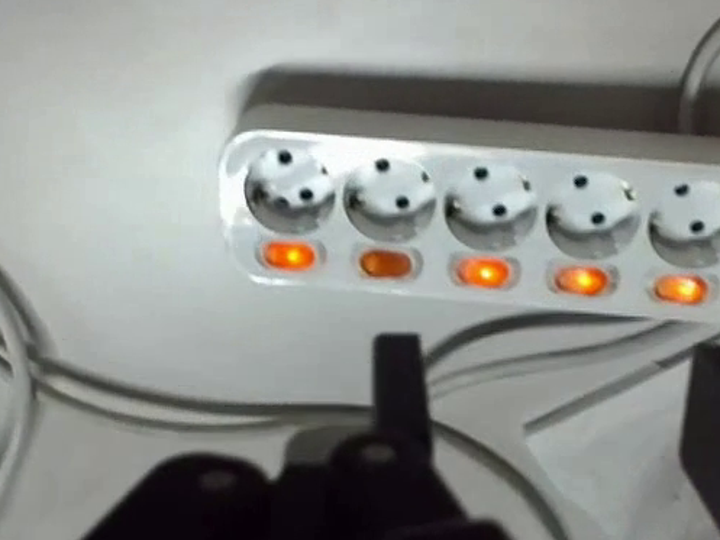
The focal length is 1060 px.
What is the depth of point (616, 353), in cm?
50.0
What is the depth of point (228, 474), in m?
0.118
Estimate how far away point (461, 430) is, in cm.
54.5
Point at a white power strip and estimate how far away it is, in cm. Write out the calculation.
Pixel: (509, 214)
Edge pixels: (598, 312), (613, 132)
Size in the image = sqrt((613 - 598)^2 + (312 - 132)^2) = 181 px
True size ≈ 7.7 cm
Depth = focal length * true size / size in the image = 1060 * 7.7 / 181 = 45.1 cm
